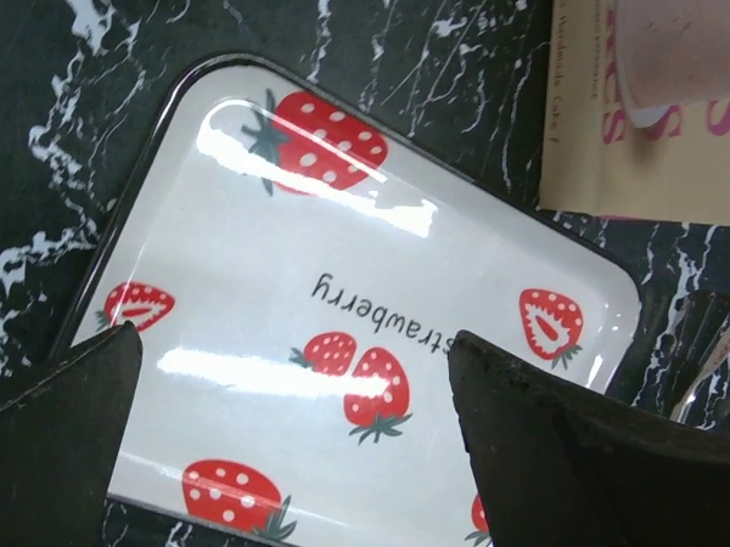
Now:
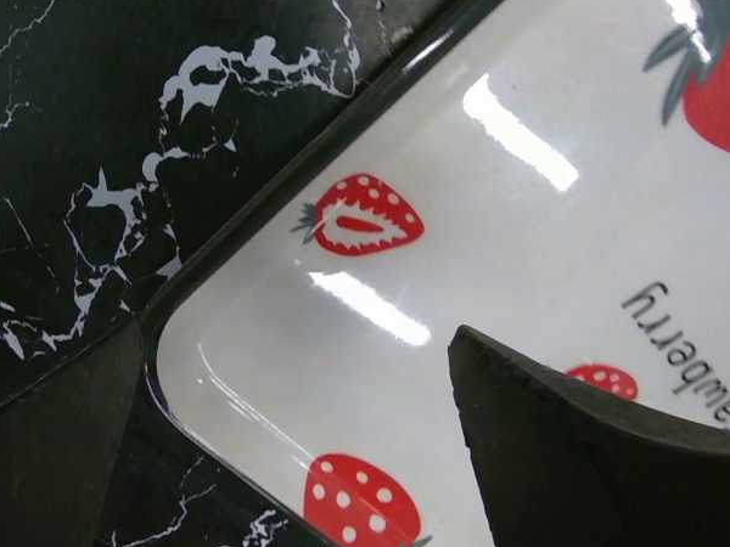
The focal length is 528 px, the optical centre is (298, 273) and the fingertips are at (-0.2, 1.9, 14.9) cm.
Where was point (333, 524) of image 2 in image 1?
[214, 513]
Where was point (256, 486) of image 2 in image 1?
[148, 507]
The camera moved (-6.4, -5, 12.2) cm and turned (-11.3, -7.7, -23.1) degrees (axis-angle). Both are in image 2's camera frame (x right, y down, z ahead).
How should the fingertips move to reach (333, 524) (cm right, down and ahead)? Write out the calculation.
Same point in image 1: (214, 513)
Lens distortion: small
With the camera's turn undone = (214, 513) rotated by (11.3, 7.7, 23.1) degrees = (226, 362)
Parallax in y = 362 - 524 = -162 px
Pixels from centre = 362 - 273 = 89 px
Depth = (focal length * move down - pixels from centre * move ahead) / parallax = (528 * (-5) - 89 * 12.2) / (-162) = (-2640 - 1085.8) / (-162) = -3725.8 / (-162) = 23.0 cm
Right of the camera = (x - centre x) * depth / focal length = (333 - 298) * 23.0 / 528 = 1.5 cm
Down from the camera = (y - centre y) * depth / focal length = (524 - 273) * 23.0 / 528 = 10.9 cm
From the fingertips = (right, down, depth) - fingertips = (1.5, 10.9, 23.0) - (-0.2, 1.9, 14.9) = (1.7, 9.0, 8.1) cm
Between the fingers? no
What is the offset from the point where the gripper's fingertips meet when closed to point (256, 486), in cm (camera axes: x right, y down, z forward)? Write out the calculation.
Same point in image 1: (148, 507)
Lens distortion: small
With the camera's turn undone = (148, 507) rotated by (11.3, 7.7, 23.1) degrees = (174, 332)
Parallax in y = 332 - 486 = -154 px
Pixels from centre = 332 - 273 = 59 px
Depth = (focal length * move down - pixels from centre * move ahead) / parallax = (528 * (-5) - 59 * 12.2) / (-154) = (-2640 - 719.8) / (-154) = -3359.8 / (-154) = 21.8 cm
Right of the camera = (x - centre x) * depth / focal length = (256 - 298) * 21.8 / 528 = -1.7 cm
Down from the camera = (y - centre y) * depth / focal length = (486 - 273) * 21.8 / 528 = 8.8 cm
From the fingertips = (right, down, depth) - fingertips = (-1.7, 8.8, 21.8) - (-0.2, 1.9, 14.9) = (-1.5, 6.9, 6.9) cm
Between the fingers? no
